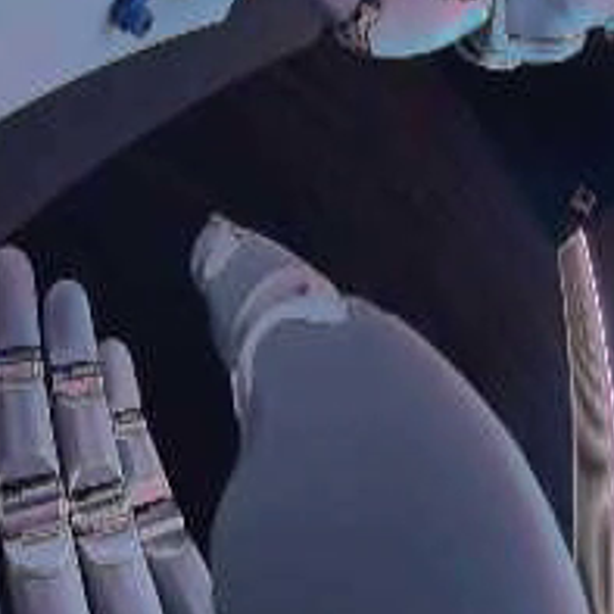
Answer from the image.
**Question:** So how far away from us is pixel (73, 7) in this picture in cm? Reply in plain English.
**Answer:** The distance from the camera to pixel (73, 7) is 18 centimetres.

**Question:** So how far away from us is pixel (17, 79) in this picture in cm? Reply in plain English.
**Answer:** The distance from the camera to pixel (17, 79) is 18 centimetres.

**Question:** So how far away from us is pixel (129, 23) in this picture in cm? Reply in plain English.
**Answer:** The distance from the camera to pixel (129, 23) is 22 centimetres.

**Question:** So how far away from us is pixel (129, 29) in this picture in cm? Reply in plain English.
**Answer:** The distance from the camera to pixel (129, 29) is 22 centimetres.

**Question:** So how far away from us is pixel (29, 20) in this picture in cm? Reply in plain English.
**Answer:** The distance from the camera to pixel (29, 20) is 16 centimetres.

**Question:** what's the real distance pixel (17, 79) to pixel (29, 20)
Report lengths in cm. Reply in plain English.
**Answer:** From pixel (17, 79) to pixel (29, 20) it is 3 centimetres.

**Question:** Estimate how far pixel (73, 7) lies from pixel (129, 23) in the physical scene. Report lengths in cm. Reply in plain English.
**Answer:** Taking depth into account, pixel (129, 23) and pixel (73, 7) are 4 centimetres apart.

